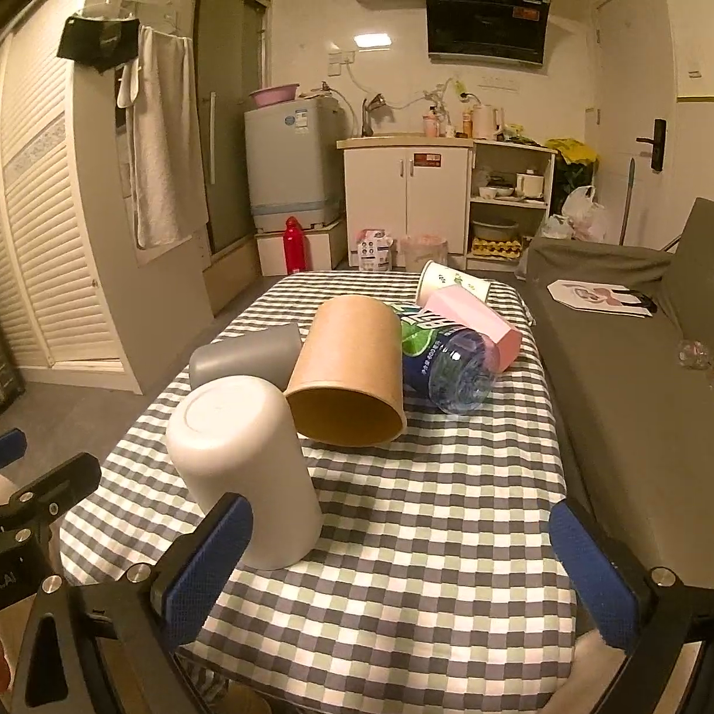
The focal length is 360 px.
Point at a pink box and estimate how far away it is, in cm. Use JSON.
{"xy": [453, 302], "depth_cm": 36.0}
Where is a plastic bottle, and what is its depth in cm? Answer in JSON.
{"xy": [449, 361], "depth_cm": 27.8}
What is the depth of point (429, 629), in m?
0.168
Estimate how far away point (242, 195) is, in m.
1.759
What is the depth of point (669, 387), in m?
0.668
